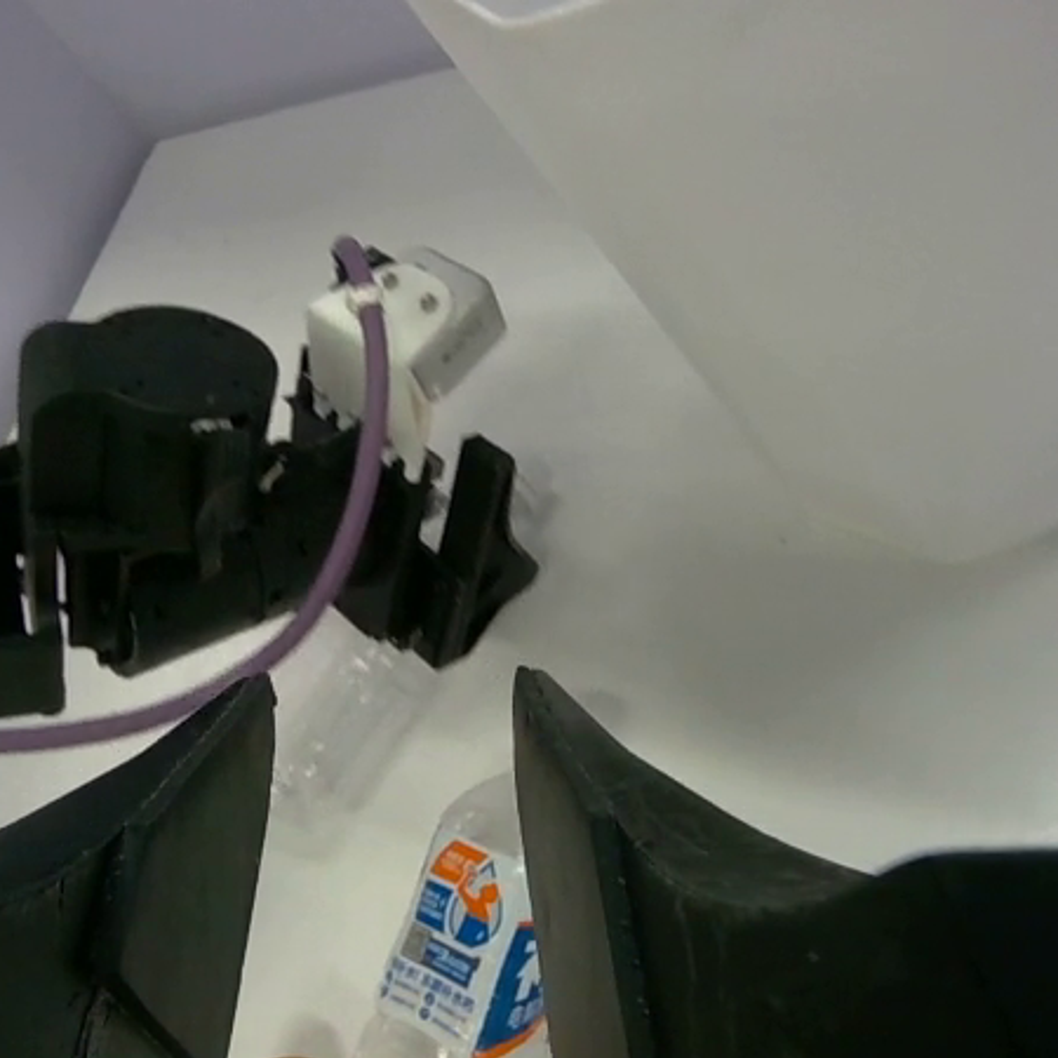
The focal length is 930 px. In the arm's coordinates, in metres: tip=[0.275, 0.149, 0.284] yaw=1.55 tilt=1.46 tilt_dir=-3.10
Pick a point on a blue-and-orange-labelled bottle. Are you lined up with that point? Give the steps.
Blue-and-orange-labelled bottle: at (450, 1056)
Where the gripper would land if it went straight down: (787, 946)
Offset right in the image ~ -0.107 m
Offset up in the image ~ -0.033 m
Image right, in the arm's axes = (cos(yaw), sin(yaw)) = (cos(1.55), sin(1.55)) = (0.021, 1.000)
Image up, in the arm's axes = (-sin(yaw), cos(yaw)) = (-1.000, 0.021)
Move = offset right * image right + offset up * image up = -0.107 * (0.021, 1.000) + (-0.033) * (-1.000, 0.021) = (0.031, -0.108) m
Target = tip + move = (0.275, 0.149) + (0.031, -0.108) = (0.306, 0.041) m
Length of the move = sqrt(0.031**2 + (-0.108)**2) = 0.112 m
Lined up (within 0.02 m)? 0.112 >= 0.02, so no
